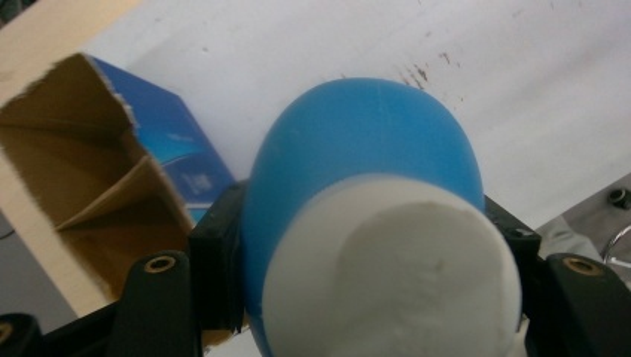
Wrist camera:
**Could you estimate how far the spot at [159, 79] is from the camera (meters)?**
Maybe 0.401 meters.

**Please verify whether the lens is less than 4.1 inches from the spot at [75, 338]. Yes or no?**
yes

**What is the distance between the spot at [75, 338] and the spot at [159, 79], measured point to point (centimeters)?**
Close to 40.0 centimeters.

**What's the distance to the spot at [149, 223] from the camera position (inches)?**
It's 14.0 inches away.

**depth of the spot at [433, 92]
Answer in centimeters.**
Close to 38.9 centimeters.

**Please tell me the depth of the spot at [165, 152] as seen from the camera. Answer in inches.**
Roughly 10.6 inches.

